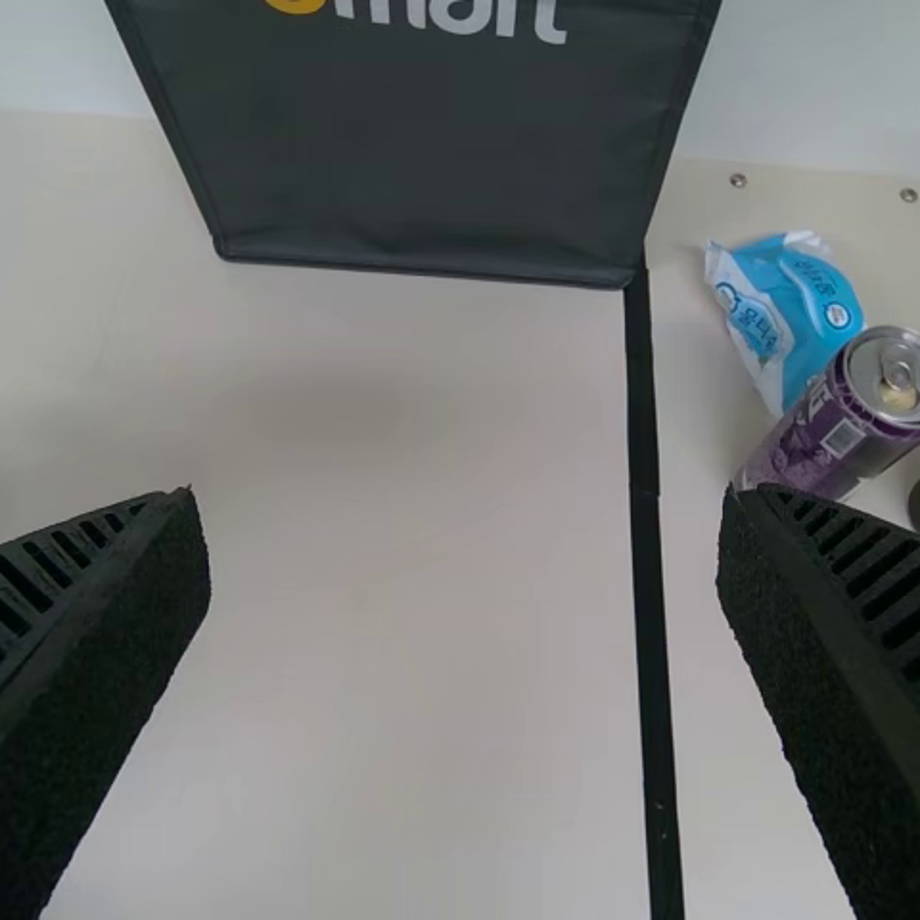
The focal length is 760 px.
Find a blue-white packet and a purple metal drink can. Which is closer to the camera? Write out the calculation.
Blue-white packet: pixel (790, 305), depth ≈ 46.9 cm
Purple metal drink can: pixel (884, 393), depth ≈ 33.8 cm
Comparison: 33.8 < 46.9
Closer to the camera: purple metal drink can
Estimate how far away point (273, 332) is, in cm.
50.1
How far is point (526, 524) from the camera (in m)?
0.458
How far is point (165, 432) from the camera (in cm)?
46.7
